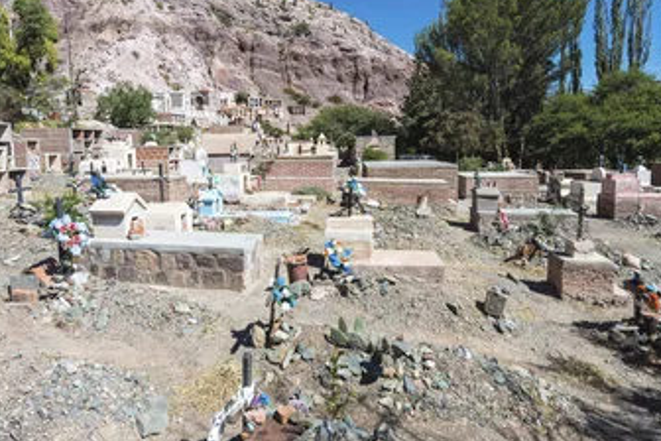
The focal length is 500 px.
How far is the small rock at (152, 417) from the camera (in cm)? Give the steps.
Edges: (151, 395), (151, 437)
Real size: about 33.3 cm
Apparent size = 437 - 395 = 42 px
Depth = focal length * real size / apparent size = 500 * 33.3 / 42 = 396.4 cm
